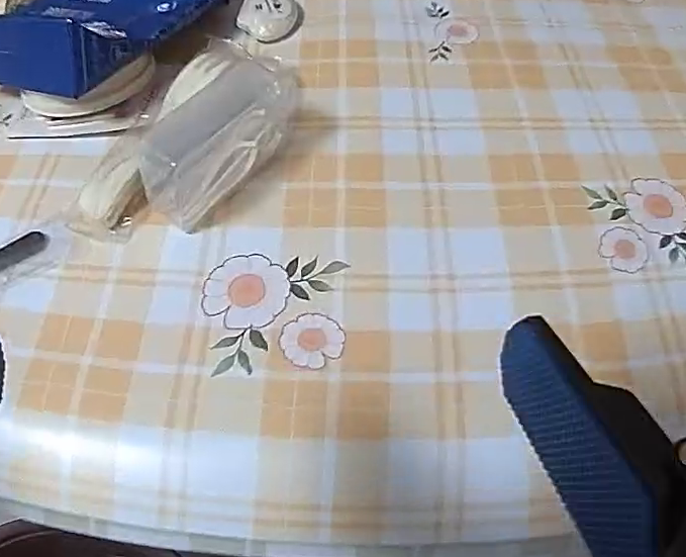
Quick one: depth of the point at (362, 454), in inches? 9.3
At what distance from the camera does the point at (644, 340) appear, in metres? 0.258
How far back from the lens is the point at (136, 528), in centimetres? 23.2
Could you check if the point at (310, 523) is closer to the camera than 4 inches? No.
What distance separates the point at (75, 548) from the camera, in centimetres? 46.9
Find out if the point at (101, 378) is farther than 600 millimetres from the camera No.
